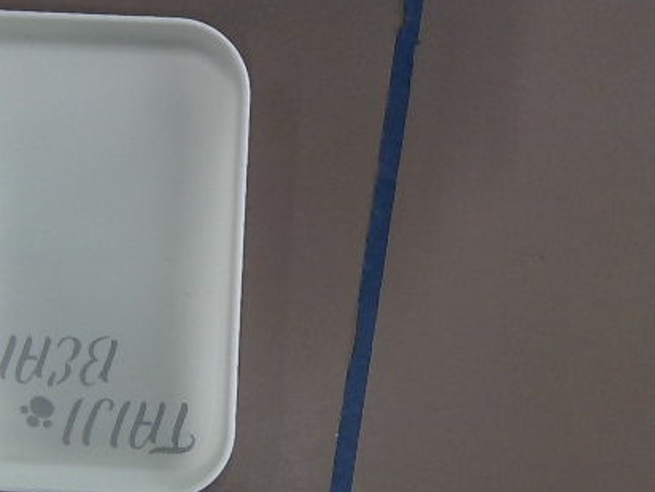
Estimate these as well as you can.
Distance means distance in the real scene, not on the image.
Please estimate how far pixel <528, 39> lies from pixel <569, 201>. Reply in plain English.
Pixel <528, 39> and pixel <569, 201> are 79 mm apart.

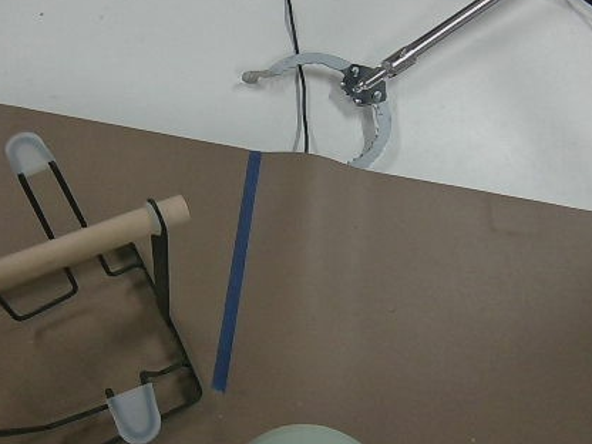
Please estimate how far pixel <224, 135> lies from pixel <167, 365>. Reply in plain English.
Pixel <224, 135> and pixel <167, 365> are 279 mm apart.

